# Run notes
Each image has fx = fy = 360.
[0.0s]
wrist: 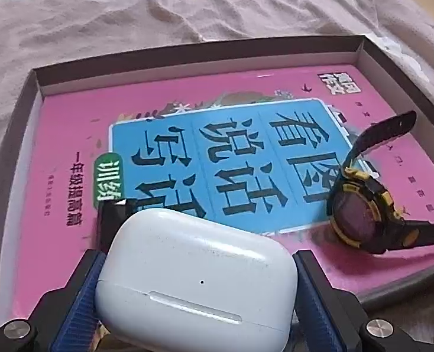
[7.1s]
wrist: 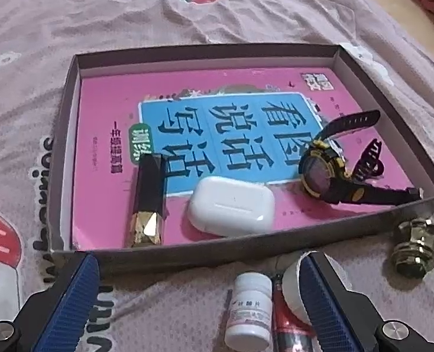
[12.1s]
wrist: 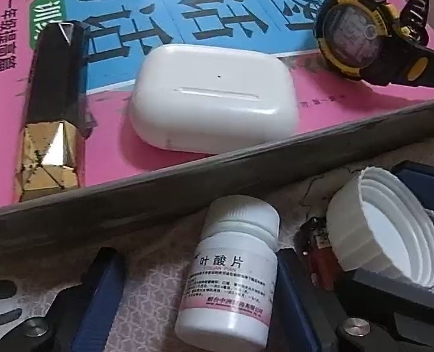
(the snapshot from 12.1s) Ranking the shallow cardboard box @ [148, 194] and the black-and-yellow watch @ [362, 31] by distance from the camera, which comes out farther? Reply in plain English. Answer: The black-and-yellow watch, it's more distant.
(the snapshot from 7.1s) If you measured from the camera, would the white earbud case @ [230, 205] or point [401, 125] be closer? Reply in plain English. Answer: The white earbud case @ [230, 205] is closer to the camera.
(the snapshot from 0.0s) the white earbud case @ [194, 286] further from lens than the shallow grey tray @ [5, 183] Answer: No.
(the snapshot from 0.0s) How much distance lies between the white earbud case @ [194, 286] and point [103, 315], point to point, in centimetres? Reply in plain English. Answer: That's roughly 2.7 cm.
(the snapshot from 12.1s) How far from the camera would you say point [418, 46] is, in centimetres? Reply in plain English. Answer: Its depth is about 13.5 cm.
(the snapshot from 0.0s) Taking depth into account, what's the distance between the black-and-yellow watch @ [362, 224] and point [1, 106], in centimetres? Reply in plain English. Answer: ~29.0 cm
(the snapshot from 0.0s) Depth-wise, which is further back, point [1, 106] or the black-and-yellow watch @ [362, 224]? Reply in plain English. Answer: I'd go with point [1, 106].
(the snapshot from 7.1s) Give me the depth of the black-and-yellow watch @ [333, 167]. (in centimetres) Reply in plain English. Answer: Depth: 25.3 cm.
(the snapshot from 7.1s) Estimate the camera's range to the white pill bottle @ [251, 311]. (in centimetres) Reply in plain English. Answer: I'd estimate 20.5 cm.
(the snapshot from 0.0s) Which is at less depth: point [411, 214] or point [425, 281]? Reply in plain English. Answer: Point [425, 281] is in front.
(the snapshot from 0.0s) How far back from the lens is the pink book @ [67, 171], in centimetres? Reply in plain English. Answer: It's about 23.0 cm away.
